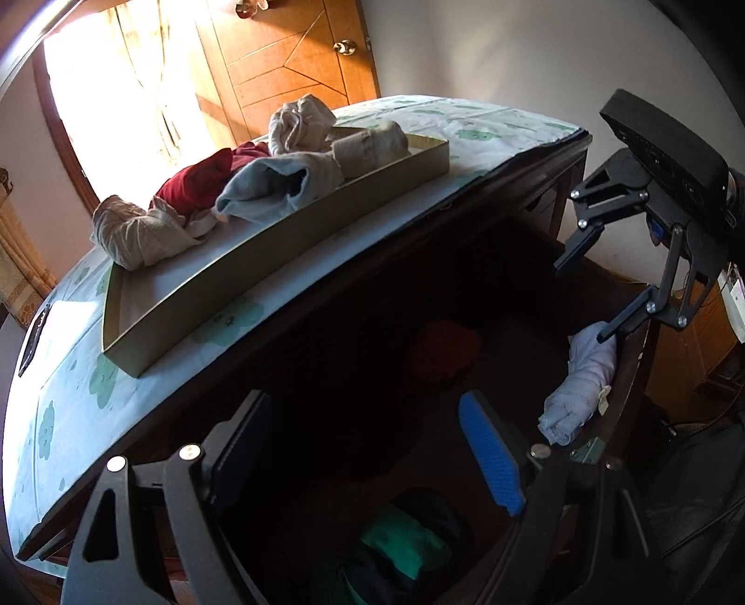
- If the camera faces along -z, as in OpenGL, which would have the larger z coordinate, the red roll at <443, 354> or the green-and-dark roll at <401, 545>?
- the green-and-dark roll
- Suppose a radar at the camera lens pinged once. Would the echo off the red roll at <443, 354> arrive before the echo off the green-and-dark roll at <401, 545>?
- no
- Treating the image as a 2D array with row 0 at the bottom, is the red roll at <443, 354> in a lower-numbered row than the green-and-dark roll at <401, 545>?
- no
- If the white roll at <578, 386> is going to bump into the green-and-dark roll at <401, 545> by moving sideways, it has to move which way in the picture, right or left?
- left
- If paint floods the photo upward from the bottom, does the green-and-dark roll at <401, 545> stay clear of it longer than the white roll at <578, 386>?
- no
- From the viewpoint of someone facing the lens, which side is the red roll at <443, 354> on when compared to the white roll at <578, 386>, right or left?
- right
